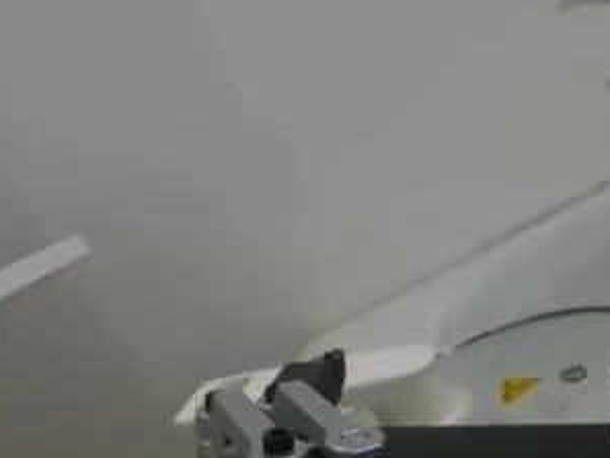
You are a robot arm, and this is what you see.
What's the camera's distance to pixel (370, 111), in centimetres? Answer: Roughly 70.7 cm
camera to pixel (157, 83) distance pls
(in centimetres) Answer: Roughly 75.0 cm
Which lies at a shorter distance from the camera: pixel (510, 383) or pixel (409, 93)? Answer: Pixel (510, 383)
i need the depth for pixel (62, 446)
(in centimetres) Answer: Roughly 88.7 cm
